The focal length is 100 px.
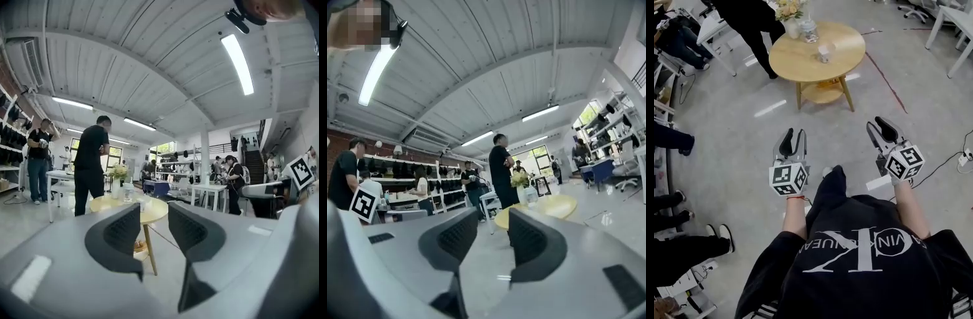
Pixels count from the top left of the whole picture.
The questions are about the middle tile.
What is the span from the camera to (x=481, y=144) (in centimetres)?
475.8

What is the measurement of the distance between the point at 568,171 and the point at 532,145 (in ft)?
9.49

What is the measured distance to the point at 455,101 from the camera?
2.11m

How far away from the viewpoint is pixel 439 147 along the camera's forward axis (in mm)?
3459

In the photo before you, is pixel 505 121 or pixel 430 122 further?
pixel 505 121

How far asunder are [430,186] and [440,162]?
143.3 cm

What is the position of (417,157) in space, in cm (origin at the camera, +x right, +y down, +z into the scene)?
(-229.3, -7.4, 292.7)

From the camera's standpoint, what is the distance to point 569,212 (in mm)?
385

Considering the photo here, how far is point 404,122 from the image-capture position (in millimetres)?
2196

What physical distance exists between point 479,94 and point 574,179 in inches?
220.10

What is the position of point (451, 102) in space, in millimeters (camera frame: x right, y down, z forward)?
(-838, -1355, 2123)

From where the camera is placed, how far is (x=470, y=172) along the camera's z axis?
286.4 cm

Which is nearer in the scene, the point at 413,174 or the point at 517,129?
the point at 413,174

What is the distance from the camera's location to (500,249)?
1.18 m

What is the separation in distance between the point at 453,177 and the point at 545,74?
4.07 m

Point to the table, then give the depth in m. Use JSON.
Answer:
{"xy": [547, 206], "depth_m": 0.596}

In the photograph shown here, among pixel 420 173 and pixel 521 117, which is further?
pixel 521 117

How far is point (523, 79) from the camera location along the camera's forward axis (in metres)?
1.82
